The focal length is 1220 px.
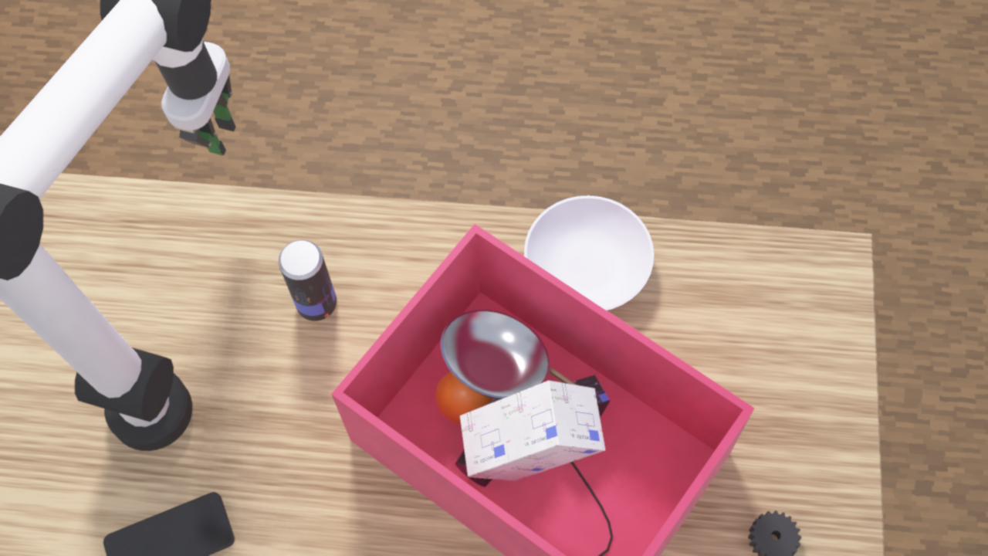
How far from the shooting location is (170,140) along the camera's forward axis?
8.568 feet

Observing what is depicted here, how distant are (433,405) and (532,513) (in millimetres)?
180

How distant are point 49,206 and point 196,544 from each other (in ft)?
1.70

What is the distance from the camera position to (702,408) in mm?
1393

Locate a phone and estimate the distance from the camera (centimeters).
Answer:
(176, 531), 144.1 centimeters

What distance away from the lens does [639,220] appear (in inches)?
61.69

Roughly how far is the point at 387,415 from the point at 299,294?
0.600 feet

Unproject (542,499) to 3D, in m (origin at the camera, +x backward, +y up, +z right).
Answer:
(-1.454, -0.263, 0.057)

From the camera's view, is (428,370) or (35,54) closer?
(428,370)

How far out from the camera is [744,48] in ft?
8.80

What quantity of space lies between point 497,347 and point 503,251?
0.13 metres

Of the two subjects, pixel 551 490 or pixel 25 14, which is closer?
pixel 551 490

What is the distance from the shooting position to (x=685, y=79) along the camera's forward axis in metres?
2.65

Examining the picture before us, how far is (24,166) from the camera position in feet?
3.42

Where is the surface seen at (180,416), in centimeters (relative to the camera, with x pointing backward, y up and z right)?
(-147.4, -16.7, -37.8)

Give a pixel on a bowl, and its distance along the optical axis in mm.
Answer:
[593,249], 1591 mm

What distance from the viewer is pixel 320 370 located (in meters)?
1.53

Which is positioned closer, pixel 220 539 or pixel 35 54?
pixel 220 539

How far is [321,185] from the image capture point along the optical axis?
2.56m
